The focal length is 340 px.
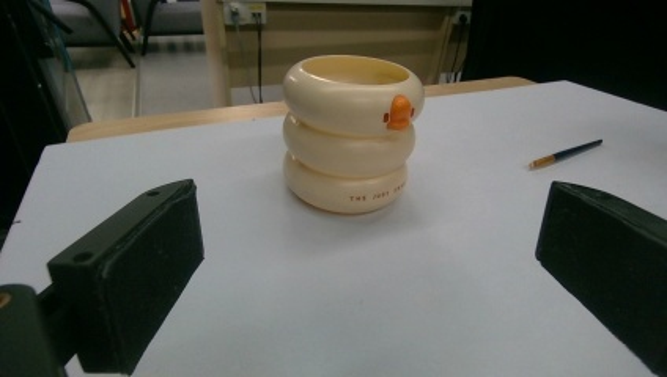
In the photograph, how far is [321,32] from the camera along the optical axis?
5.256 ft

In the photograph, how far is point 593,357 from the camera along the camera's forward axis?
18.3 centimetres

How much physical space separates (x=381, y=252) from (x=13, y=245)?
0.812 feet

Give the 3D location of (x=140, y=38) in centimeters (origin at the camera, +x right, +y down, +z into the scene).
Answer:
(-203.2, -158.5, 357.0)

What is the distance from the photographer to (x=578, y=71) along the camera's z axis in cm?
103.9

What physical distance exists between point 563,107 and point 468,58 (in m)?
1.209

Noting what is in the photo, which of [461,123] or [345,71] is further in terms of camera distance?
[461,123]

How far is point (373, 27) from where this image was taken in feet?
5.547

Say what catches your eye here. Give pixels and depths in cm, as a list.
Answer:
- cream ringed pot (351, 129): 22.3 cm

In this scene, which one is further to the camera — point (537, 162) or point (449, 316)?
point (537, 162)

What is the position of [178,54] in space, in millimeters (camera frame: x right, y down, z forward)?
(-1534, -1333, 3360)

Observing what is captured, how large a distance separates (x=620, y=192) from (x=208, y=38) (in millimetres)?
1933

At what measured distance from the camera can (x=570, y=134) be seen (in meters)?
0.431

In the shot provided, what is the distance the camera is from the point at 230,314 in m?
0.190

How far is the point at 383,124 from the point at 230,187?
0.476 feet

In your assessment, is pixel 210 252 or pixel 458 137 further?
pixel 458 137

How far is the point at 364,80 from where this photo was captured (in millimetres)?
288

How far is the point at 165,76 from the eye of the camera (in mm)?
2774
